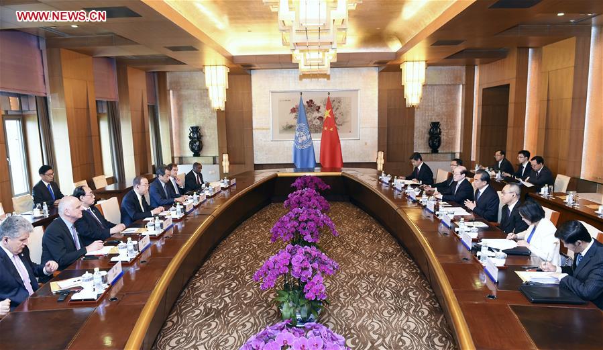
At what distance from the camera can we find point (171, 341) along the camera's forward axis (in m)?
3.27

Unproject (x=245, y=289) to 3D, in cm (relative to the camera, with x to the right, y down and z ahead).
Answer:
(-60, 121, 424)

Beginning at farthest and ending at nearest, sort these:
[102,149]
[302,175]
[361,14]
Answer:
[102,149] > [302,175] > [361,14]

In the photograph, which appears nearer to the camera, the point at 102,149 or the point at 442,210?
the point at 442,210

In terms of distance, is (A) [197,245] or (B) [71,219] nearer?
(B) [71,219]

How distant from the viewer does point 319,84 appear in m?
11.0

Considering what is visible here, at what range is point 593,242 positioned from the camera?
9.13ft

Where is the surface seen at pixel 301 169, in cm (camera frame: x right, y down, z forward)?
(0, -12, 902)

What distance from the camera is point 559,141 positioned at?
26.2 feet

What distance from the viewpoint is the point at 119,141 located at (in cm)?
1020

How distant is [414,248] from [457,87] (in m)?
8.55

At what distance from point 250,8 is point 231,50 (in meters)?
2.79

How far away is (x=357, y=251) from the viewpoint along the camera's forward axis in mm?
5352

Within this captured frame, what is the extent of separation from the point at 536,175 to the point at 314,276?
6120 mm

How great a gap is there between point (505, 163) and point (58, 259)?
836 centimetres

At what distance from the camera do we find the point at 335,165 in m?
9.99

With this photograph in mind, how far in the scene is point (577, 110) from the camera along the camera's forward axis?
7379 millimetres

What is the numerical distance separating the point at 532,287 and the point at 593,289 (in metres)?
0.33

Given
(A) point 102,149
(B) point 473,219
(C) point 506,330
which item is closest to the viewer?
(C) point 506,330

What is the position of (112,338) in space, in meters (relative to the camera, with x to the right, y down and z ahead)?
(-1.03, 0.89, 2.17)

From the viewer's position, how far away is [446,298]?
270cm

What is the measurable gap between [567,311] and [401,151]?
9172mm

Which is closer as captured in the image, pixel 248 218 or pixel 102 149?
pixel 248 218
